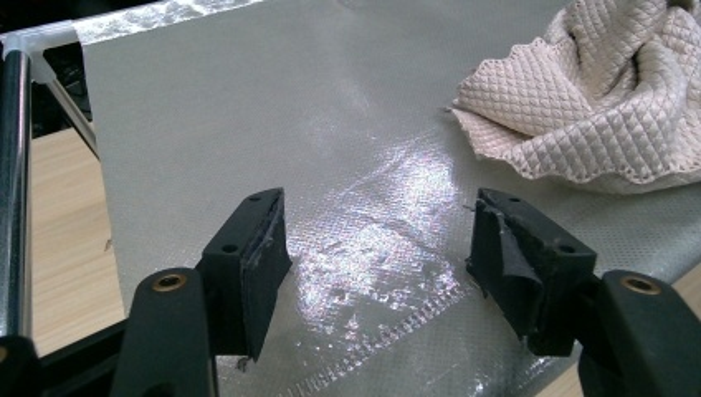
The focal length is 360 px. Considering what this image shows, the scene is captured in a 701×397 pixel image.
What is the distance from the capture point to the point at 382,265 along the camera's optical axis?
107 millimetres

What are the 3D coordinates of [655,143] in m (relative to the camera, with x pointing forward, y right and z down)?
(0.120, 0.103, -0.019)

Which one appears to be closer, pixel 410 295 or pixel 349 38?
pixel 410 295

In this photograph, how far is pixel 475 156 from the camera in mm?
148

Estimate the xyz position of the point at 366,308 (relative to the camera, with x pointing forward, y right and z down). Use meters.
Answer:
(0.097, 0.004, 0.030)

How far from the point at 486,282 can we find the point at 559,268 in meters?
0.026

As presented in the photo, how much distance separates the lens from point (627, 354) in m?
0.052

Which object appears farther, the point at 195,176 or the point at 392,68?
the point at 392,68

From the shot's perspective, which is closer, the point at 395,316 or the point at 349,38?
the point at 395,316

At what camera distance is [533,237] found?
2.91 inches

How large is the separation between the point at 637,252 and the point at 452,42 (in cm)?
15.0

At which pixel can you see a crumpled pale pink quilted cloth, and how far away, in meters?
(596,91), 0.147 meters

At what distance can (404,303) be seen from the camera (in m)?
0.098

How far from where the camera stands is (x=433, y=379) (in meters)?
0.100

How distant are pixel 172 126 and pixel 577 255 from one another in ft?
0.517

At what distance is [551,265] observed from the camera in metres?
0.068

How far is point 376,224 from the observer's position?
0.398ft

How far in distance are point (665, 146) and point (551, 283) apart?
92 mm
